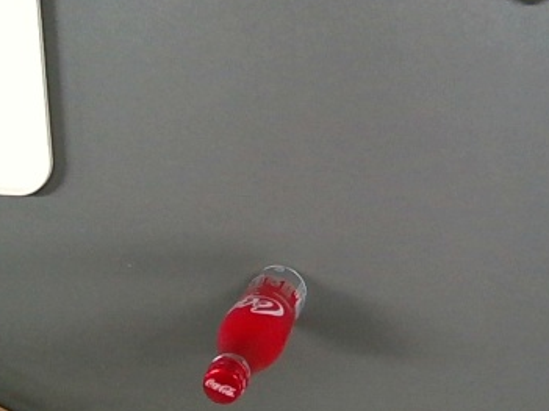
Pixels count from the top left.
Tell me the distance from the viewpoint to point 322,107. Tell me briefly. The z-distance from the camera to point 322,107 is 54 centimeters.
Tell me the distance from the viewpoint to point 343,163. Tell me briefly. The z-distance from the camera to point 343,163 is 54 centimeters.
Tell me the distance from the viewpoint to point 222,10. Tell me briefly. The z-distance from the camera to point 222,10 is 53 centimeters.
